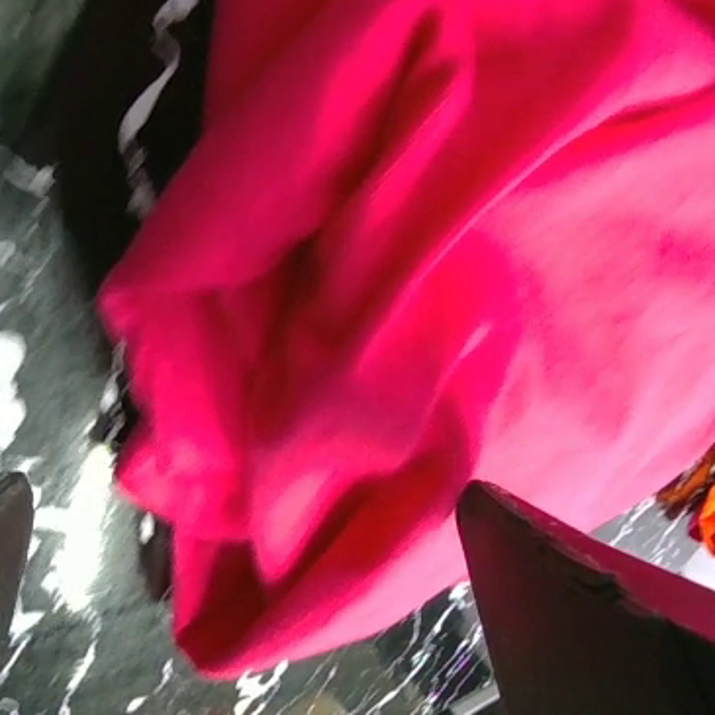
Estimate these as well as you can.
Q1. The pink cloth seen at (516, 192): still ahead of the fingertips after they advance 0.01 meters in the direction they face? Write 1 for yes and 0 for no.
A1. 1

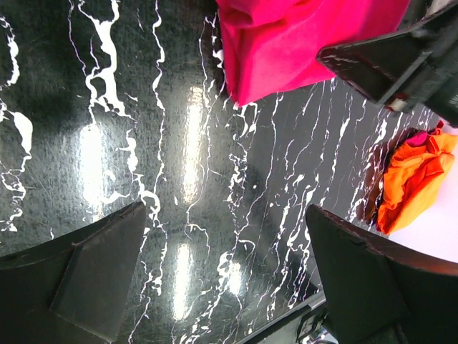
Q2. The cloth seen at (274, 39): still ahead of the fingertips after they advance 0.1 meters in the direction they face? Write 1 for yes and 0 for no.
A2. 1

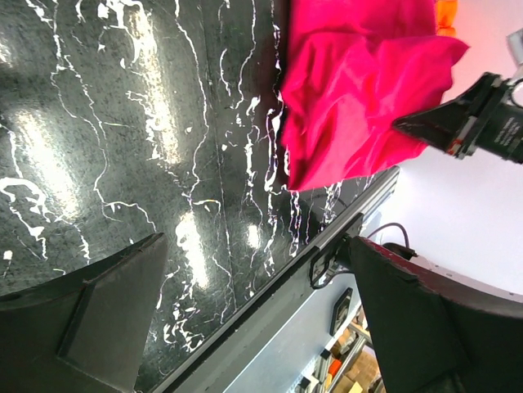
Q3. The pink cloth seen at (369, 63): still ahead of the fingertips after they advance 0.2 meters in the direction they face? Write 1 for yes and 0 for no.
A3. 1

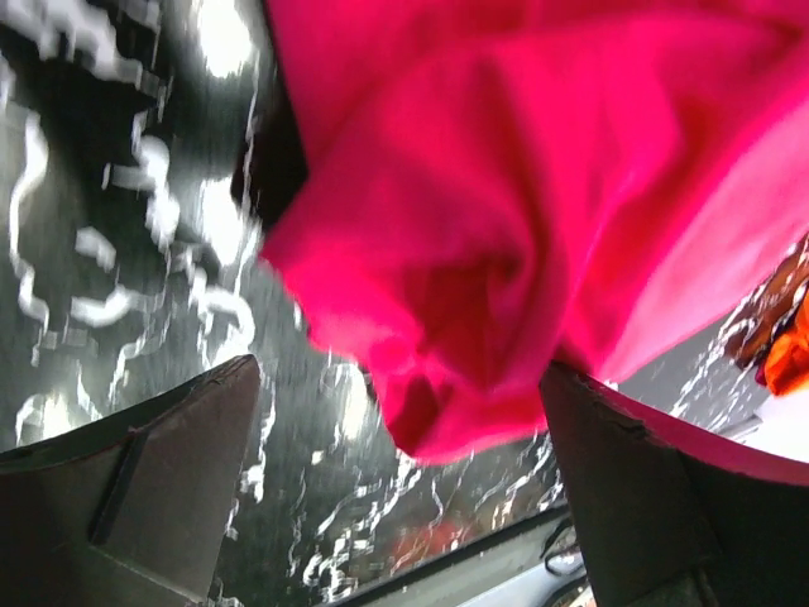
Q4. The pink cloth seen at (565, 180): still ahead of the fingertips after they advance 0.03 meters in the direction they face? Write 1 for yes and 0 for no.
A4. 0

